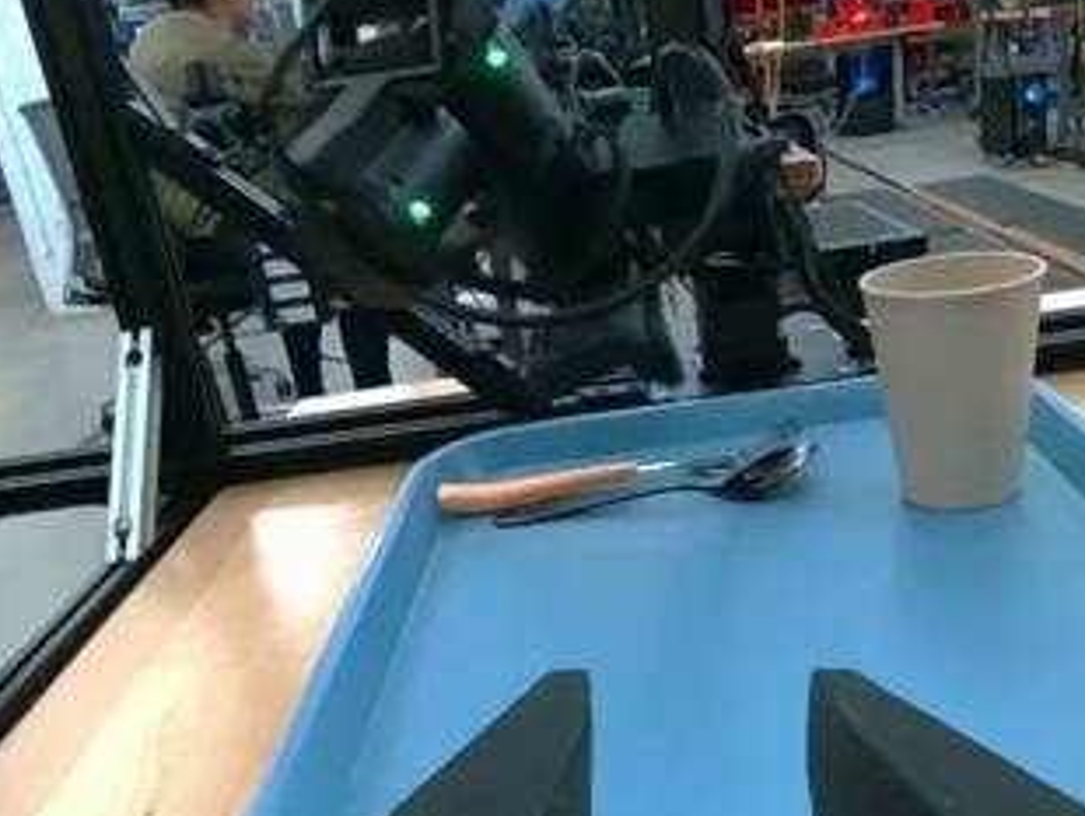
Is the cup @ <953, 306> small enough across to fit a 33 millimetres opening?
no
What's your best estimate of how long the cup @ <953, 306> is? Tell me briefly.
It measures roughly 117 millimetres.
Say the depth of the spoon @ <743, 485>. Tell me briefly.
576 millimetres.
